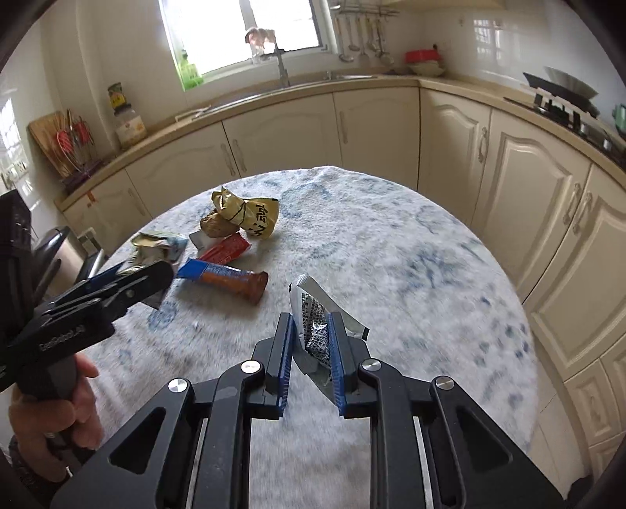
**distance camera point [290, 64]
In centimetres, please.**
106.8 centimetres

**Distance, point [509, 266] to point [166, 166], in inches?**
55.3 inches

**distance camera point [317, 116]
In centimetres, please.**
81.7 centimetres

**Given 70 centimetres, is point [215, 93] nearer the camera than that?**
No

